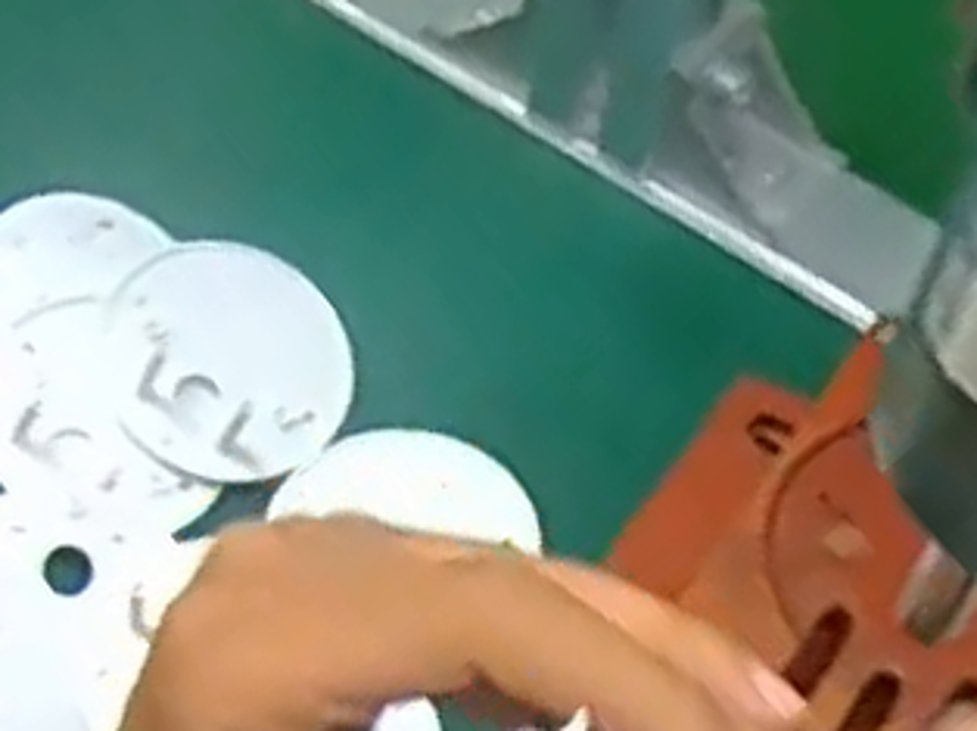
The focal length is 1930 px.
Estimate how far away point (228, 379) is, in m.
0.466
